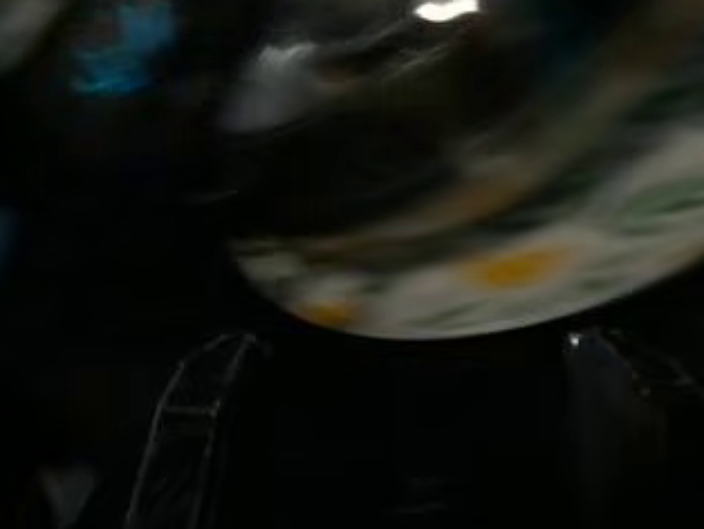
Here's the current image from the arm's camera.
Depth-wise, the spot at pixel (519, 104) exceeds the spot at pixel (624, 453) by 10.6 centimeters.
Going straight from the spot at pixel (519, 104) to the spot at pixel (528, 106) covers 0.2 centimeters.
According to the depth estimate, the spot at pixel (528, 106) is 19.4 centimeters from the camera.
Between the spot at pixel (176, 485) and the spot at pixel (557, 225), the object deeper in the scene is the spot at pixel (557, 225).
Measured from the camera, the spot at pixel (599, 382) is 9.8 centimeters away.
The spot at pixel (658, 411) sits 8.2 centimeters from the camera.
